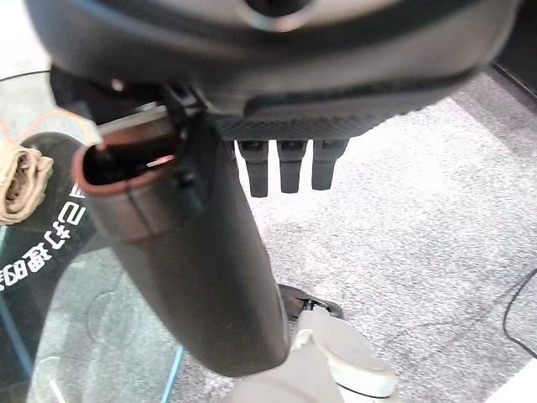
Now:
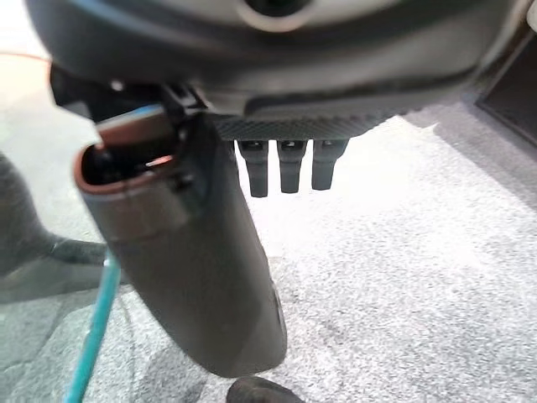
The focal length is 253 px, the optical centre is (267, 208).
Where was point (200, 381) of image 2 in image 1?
hidden
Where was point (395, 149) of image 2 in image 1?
hidden
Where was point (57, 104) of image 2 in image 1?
on the gripper
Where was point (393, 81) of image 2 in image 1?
on the gripper
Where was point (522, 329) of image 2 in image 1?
[474, 236]
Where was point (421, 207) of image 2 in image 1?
[403, 147]
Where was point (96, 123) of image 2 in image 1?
on the gripper
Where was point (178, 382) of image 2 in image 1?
hidden
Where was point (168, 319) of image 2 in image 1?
on the gripper
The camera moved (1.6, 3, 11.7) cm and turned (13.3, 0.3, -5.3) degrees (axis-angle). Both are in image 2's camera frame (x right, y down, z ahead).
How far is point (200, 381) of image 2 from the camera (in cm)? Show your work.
In image 1: hidden, so can't triangulate
Depth by eye ≈ 41.9 cm
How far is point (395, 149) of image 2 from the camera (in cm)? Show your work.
In image 1: hidden, so can't triangulate
Depth by eye ≈ 61.5 cm
